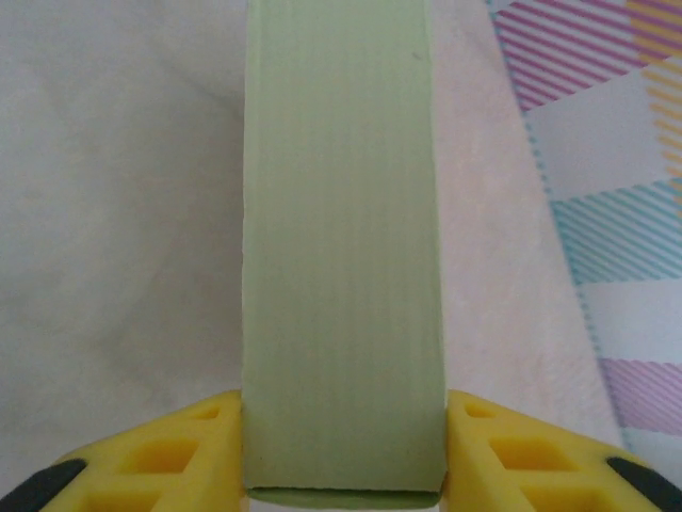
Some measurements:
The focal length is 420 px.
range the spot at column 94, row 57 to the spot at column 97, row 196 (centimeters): 5.3
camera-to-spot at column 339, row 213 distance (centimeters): 8.6
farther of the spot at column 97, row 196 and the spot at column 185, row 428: spot at column 97, row 196
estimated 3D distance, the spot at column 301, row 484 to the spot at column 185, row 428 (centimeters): 2.5
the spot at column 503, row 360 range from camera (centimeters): 30.1
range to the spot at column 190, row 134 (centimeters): 17.4
